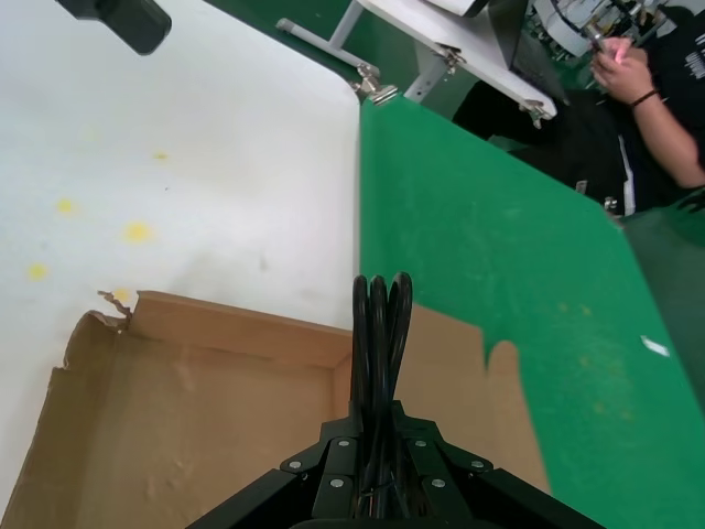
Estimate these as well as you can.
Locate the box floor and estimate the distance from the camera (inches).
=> x=198, y=431, 12 in
